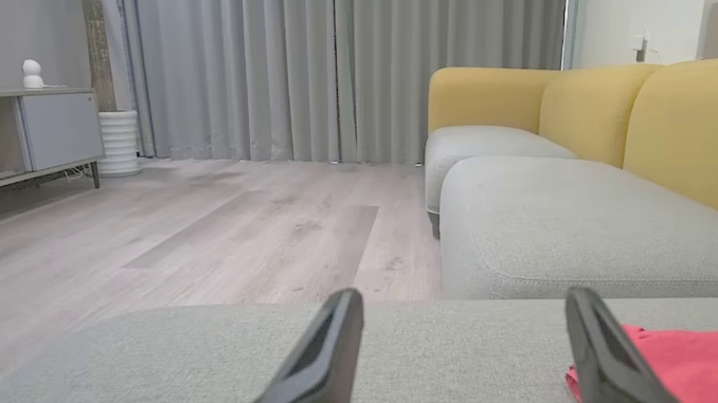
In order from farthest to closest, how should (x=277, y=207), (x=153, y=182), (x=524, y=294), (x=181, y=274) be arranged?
(x=153, y=182), (x=277, y=207), (x=181, y=274), (x=524, y=294)

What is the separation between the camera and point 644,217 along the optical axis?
2.628 feet

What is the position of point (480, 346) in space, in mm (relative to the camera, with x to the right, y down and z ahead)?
(92, 111, 381)

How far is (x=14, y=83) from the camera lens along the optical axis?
2.872 m

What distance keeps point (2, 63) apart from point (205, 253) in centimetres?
168.2

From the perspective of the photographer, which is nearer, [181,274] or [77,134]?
[181,274]

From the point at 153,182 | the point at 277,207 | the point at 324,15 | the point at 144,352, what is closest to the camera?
the point at 144,352

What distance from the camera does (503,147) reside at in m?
1.864

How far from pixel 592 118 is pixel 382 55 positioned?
6.751 feet

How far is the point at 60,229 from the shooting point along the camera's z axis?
7.180 ft

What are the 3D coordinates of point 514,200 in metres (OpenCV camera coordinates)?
(0.294, -0.004, 0.960)

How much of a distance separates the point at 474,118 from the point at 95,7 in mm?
2135

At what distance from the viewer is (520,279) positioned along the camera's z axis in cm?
65.8

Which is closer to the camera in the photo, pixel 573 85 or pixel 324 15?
pixel 573 85

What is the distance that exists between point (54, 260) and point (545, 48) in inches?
122.80

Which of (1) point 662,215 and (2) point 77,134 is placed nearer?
(1) point 662,215

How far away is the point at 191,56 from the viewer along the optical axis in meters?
3.853

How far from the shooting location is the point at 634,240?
0.708 m

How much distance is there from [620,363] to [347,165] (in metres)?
3.633

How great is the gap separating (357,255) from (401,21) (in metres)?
2.348

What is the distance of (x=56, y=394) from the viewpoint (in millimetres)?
381

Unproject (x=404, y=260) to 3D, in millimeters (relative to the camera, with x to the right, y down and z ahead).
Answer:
(150, 197, 1728)

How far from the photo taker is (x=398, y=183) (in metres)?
3.067
